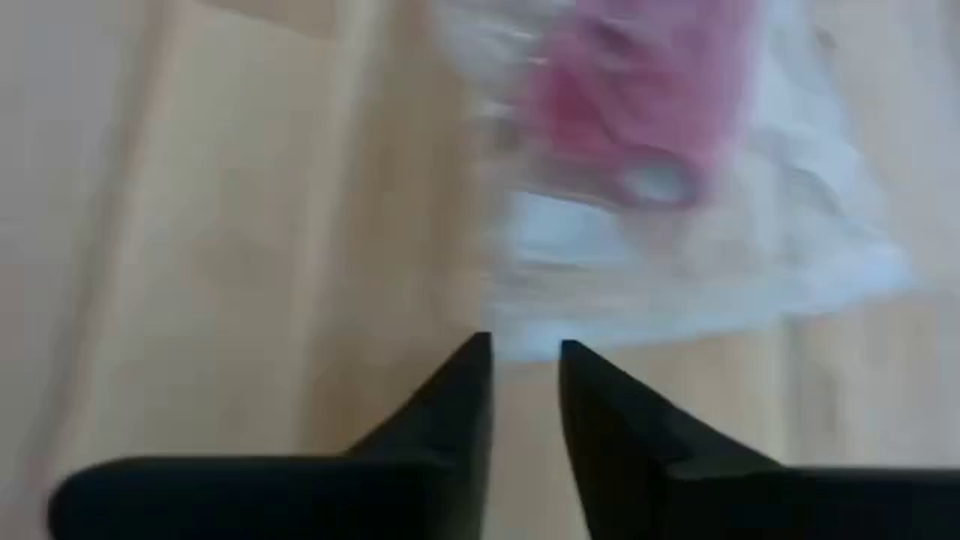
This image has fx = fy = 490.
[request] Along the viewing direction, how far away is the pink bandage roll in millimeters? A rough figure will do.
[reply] approx. 179 mm
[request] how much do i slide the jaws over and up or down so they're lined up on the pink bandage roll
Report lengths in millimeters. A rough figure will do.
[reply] right by 46 mm, then up by 52 mm
